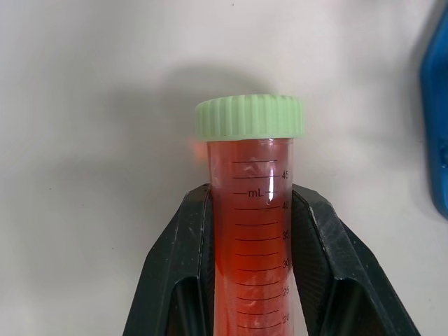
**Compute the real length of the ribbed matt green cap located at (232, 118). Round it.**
3cm

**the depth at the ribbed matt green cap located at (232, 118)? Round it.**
8cm

